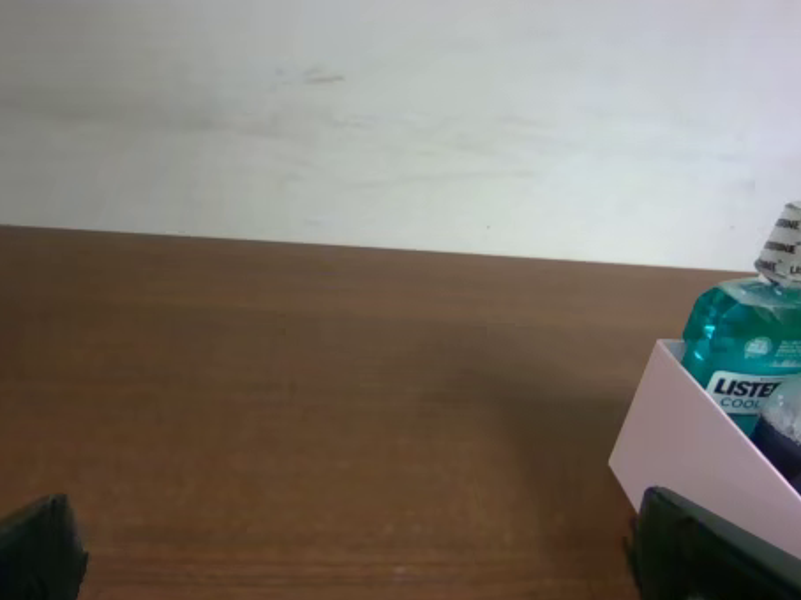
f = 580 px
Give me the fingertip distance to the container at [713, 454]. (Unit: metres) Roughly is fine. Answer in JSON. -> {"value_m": 0.25}
